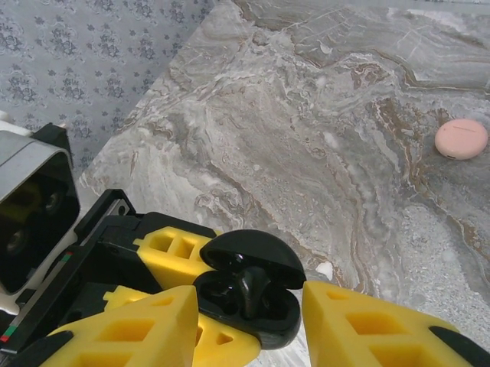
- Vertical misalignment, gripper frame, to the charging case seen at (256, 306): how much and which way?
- 0.024 metres down
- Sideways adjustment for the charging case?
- 0.003 metres to the right
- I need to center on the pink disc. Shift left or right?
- Right
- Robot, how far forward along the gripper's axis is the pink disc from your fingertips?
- Approx. 0.251 metres
